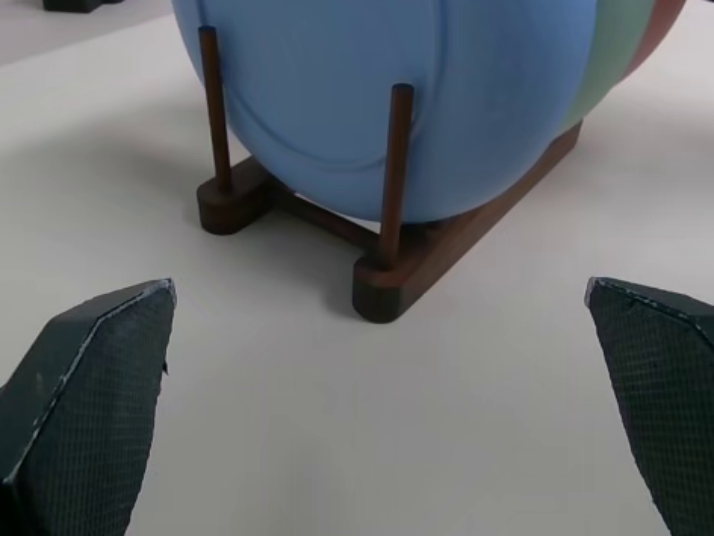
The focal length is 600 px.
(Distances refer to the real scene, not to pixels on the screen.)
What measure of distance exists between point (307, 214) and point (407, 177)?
0.076 meters

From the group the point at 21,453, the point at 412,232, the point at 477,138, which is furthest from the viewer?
the point at 412,232

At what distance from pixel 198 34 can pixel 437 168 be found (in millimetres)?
113

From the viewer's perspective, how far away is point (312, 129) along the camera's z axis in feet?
0.786

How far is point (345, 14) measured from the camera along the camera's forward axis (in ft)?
0.656

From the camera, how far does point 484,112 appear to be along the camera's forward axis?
0.638 feet

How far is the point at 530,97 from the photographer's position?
0.188 m

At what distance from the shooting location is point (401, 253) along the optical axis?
250mm

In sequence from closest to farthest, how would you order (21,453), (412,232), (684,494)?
(21,453), (684,494), (412,232)

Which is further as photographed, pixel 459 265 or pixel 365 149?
pixel 459 265

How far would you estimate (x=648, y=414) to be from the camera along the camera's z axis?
8.8 centimetres

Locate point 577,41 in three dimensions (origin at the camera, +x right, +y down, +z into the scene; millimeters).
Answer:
(65, -67, 180)

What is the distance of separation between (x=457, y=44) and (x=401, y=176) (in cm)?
5.1

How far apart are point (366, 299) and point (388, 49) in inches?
3.73

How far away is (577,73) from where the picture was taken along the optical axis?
0.624 feet

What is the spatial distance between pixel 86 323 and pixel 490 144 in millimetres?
159

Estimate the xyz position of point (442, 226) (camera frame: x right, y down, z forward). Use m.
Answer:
(0.037, -0.018, 0.267)

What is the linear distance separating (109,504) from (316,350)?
0.159 m

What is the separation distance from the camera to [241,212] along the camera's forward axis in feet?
0.939

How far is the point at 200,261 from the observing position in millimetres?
270

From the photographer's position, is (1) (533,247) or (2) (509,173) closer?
(2) (509,173)

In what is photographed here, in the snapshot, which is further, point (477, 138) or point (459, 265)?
point (459, 265)

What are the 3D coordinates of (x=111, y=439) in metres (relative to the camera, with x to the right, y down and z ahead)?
(-0.030, 0.021, 0.074)
